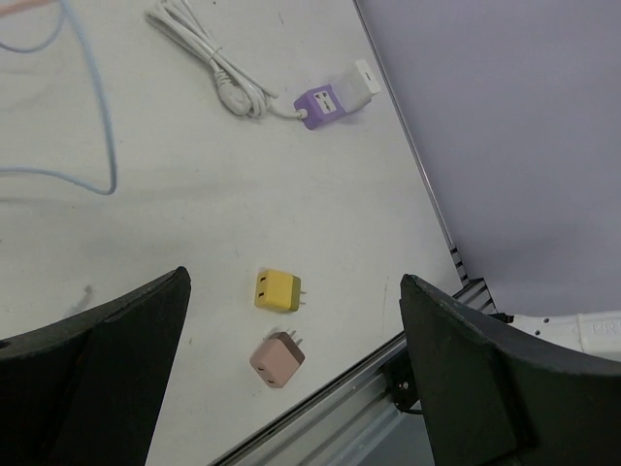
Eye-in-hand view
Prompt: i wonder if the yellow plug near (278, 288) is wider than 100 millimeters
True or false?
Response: False.

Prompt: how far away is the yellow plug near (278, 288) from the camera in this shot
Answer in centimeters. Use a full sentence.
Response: The camera sees the yellow plug near (278, 288) at a depth of 42.3 centimeters.

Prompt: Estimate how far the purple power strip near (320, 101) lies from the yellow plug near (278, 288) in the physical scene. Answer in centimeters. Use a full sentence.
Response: The real-world distance between the yellow plug near (278, 288) and the purple power strip near (320, 101) is approximately 29.6 centimeters.

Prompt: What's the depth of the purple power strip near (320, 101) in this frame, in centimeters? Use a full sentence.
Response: Relative to the camera, the purple power strip near (320, 101) sits at a depth of 56.1 centimeters.

